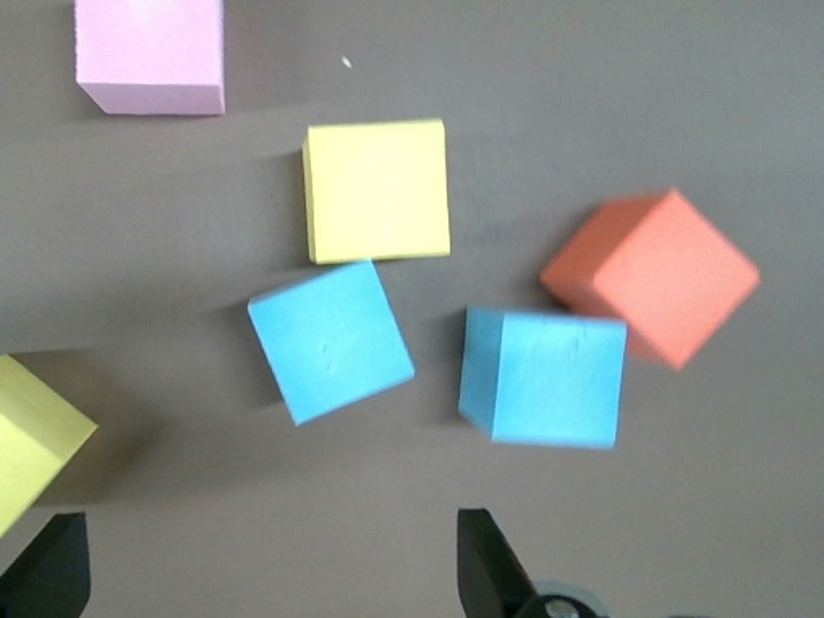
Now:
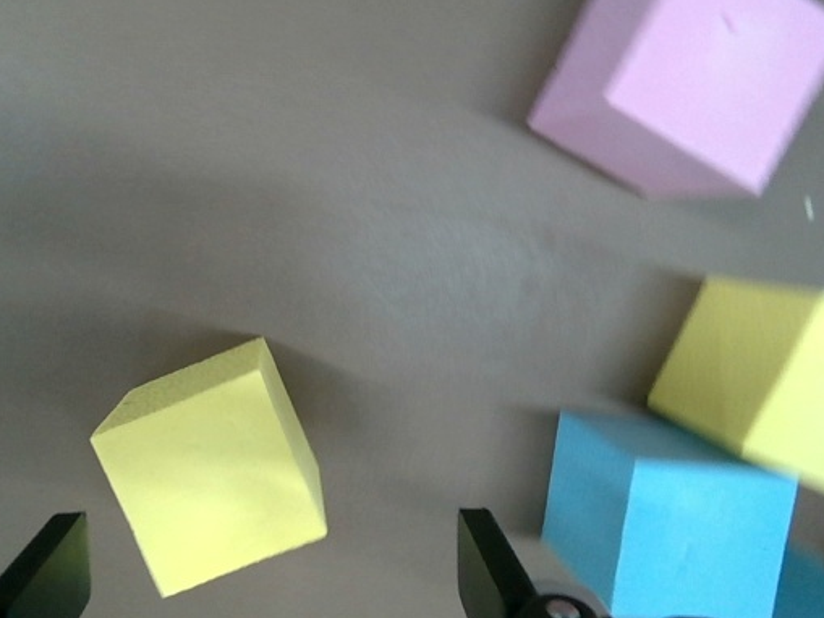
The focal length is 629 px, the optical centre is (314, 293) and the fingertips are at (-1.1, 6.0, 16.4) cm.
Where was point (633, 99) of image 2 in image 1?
[96, 72]
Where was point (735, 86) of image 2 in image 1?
[164, 26]
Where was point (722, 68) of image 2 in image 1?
[147, 20]
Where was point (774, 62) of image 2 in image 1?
out of view
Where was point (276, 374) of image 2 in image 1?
[13, 372]
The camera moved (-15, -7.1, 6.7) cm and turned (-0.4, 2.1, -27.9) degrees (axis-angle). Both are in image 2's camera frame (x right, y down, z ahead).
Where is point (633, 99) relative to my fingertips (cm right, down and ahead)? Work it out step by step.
Match in image 1: (96, 72)
Lens distortion: small
With the camera's turn undone = (96, 72) rotated by (0.4, -2.1, 27.9) degrees = (202, -18)
Parallax in x = 202 - 633 = -431 px
Pixels from centre = 202 - 314 = -112 px
Depth = (focal length × move right - pixels from centre × move ahead) / parallax = (629 × (-15) - (-112) × 6.7) / (-431) = (-9435 - (-750.4)) / (-431) = -8684.6 / (-431) = 20.1 cm
Right of the camera ≈ 10.3 cm
Down from the camera ≈ -6.3 cm
From the fingertips = (right, down, depth) - fingertips = (10.3, -6.3, 20.1) - (-1.1, 6.0, 16.4) = (11.4, -12.3, 3.7) cm
Between the fingers? no
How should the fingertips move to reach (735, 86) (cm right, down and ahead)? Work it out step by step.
Match in image 1: (164, 26)
Lens distortion: small
With the camera's turn undone = (164, 26) rotated by (0.4, -2.1, 27.9) degrees = (285, -26)
Parallax in x = 285 - 735 = -450 px
Pixels from centre = 285 - 314 = -29 px
Depth = (focal length × move right - pixels from centre × move ahead) / parallax = (629 × (-15) - (-29) × 6.7) / (-450) = (-9435 - (-194.3)) / (-450) = -9240.7 / (-450) = 20.5 cm
Right of the camera ≈ 13.9 cm
Down from the camera ≈ -6.9 cm
From the fingertips = (right, down, depth) - fingertips = (13.9, -6.9, 20.5) - (-1.1, 6.0, 16.4) = (15.0, -12.9, 4.1) cm
Between the fingers? no
